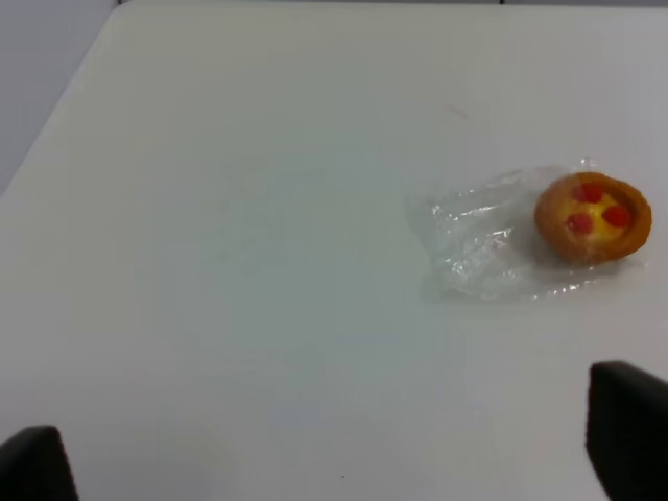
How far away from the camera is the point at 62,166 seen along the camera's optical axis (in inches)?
20.82

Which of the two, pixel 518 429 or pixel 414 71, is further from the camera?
pixel 414 71

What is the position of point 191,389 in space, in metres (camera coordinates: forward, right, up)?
(0.394, -0.088, -0.089)

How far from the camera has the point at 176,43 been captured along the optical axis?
0.628 metres

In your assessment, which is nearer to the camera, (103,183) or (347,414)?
(347,414)

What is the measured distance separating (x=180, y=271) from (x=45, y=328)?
94 mm

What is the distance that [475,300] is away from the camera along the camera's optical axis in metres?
0.425

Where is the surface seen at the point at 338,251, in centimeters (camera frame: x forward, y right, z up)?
(45.7, 0.4, -0.4)

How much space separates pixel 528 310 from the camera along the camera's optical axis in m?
0.418

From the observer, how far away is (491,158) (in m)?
0.508

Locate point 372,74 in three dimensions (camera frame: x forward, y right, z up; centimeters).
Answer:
(58.4, 3.5, 15.7)

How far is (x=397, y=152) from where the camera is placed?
1.699 feet

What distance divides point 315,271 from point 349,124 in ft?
0.517

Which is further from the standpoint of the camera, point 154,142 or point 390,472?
point 154,142

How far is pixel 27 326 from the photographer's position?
430 millimetres

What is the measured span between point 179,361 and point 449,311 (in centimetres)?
17.9

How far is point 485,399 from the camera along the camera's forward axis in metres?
0.380

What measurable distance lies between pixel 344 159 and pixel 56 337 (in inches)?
9.87

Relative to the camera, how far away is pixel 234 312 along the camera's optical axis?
16.87 inches

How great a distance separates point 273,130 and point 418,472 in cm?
30.7

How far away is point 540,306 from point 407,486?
0.149 meters
